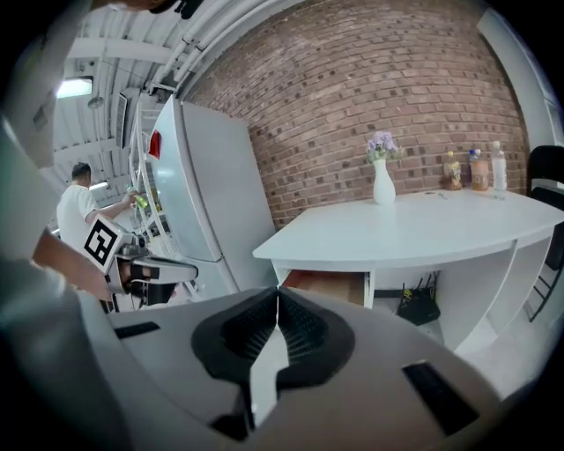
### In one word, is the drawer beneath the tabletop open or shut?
Open

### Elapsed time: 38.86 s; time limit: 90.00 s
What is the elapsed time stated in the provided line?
38.86 s

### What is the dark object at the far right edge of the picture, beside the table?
It is a black chair.

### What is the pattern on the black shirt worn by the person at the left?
The person's shirt is white rather than black, and no pattern is visible on it.

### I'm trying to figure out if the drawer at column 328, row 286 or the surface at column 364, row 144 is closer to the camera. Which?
the drawer at column 328, row 286

